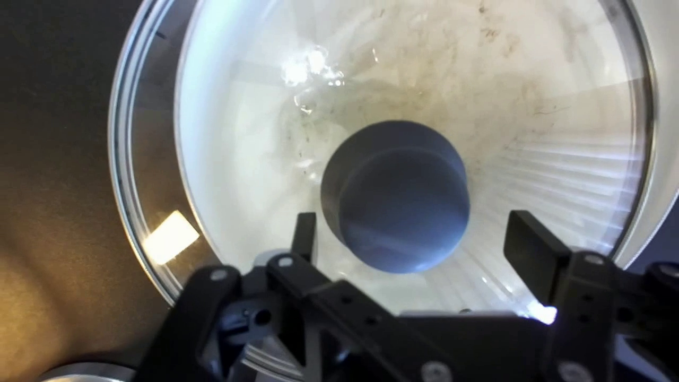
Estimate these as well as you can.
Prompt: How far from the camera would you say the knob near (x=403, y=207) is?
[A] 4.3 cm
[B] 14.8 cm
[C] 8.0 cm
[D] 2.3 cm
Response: [B]

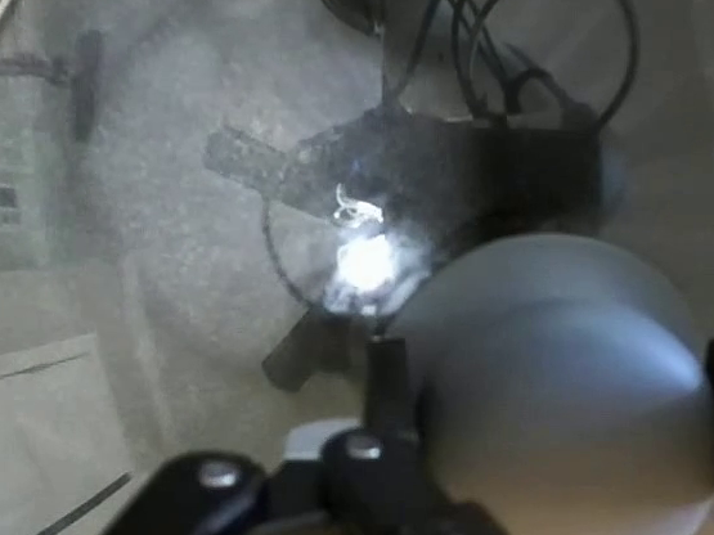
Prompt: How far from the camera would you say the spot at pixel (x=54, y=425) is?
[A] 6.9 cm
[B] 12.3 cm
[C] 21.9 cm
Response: [C]

